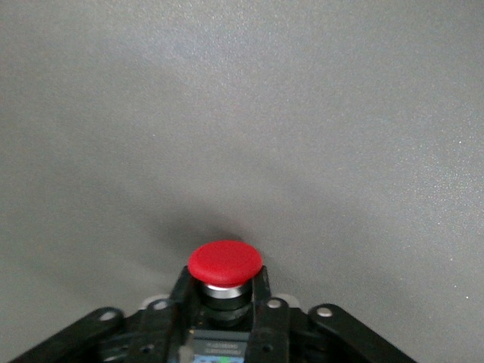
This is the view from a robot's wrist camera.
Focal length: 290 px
<question>Estimate the red-capped button @ [222, 264]'s real width, not how big it looks in the image.
Options: 1.7 centimeters | 8.1 centimeters | 3.8 centimeters</question>
<answer>3.8 centimeters</answer>
